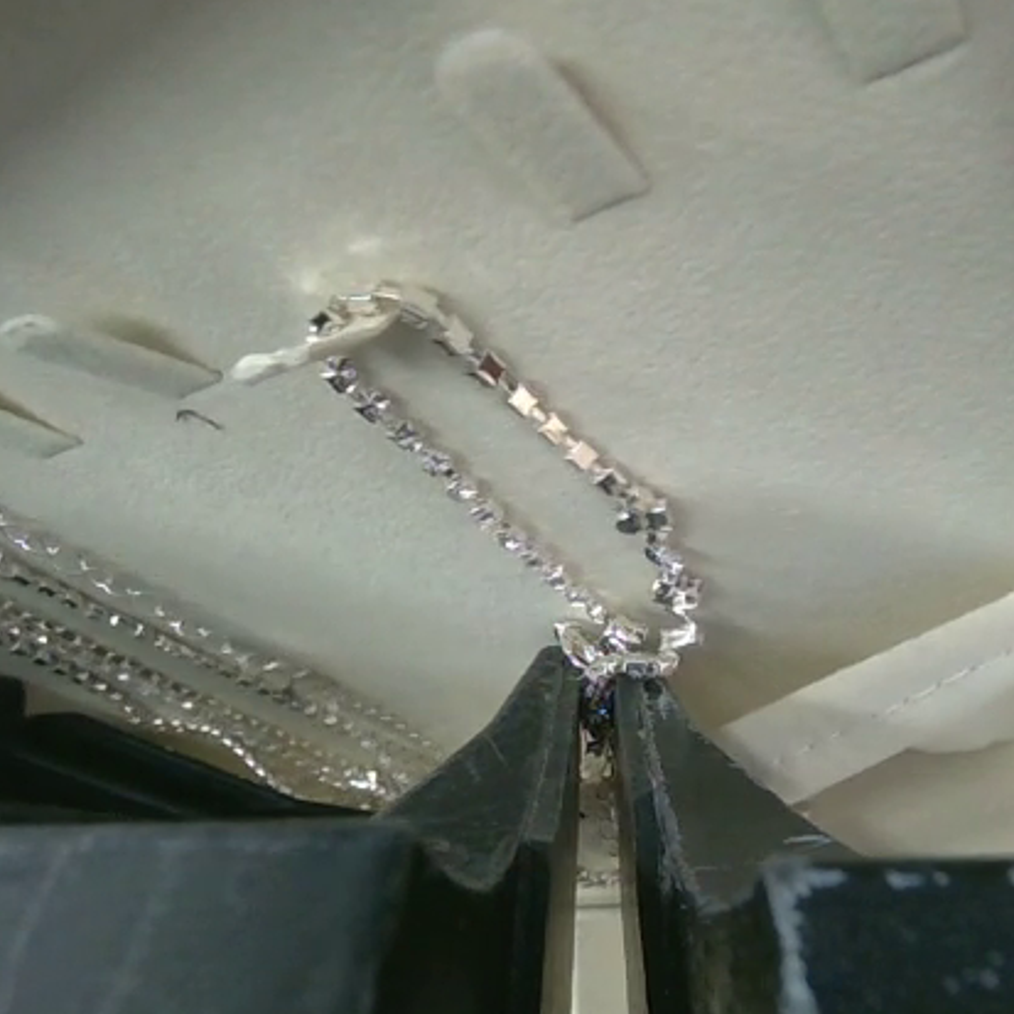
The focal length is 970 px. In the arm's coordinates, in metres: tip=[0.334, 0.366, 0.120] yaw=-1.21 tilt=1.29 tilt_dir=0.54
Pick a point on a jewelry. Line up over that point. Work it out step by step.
Jewelry: pixel (617, 646)
Spot straight below the gripper: (597, 668)
Gap right in the picture ≈ 0.009 m
Gap up in the picture ≈ 0.000 m
Picture right, in the arm's axes = (cos(yaw), sin(yaw)) = (cos(-1.21), sin(-1.21)) = (0.353, -0.936)
Picture up, in the arm's axes = (-sin(yaw), cos(yaw)) = (0.936, 0.353)
Move = gap right × picture right + gap up × picture up = 0.009 × (0.353, -0.936) + 0.000 × (0.936, 0.353) = (0.003, -0.008) m
New position = tip + move = (0.334, 0.366) + (0.003, -0.008) = (0.337, 0.358) m
Distance to move = √(0.003² + (-0.008)²) = 0.009 m
Lined up to begin with (within 0.02 m)? 0.009 < 0.02, so yes
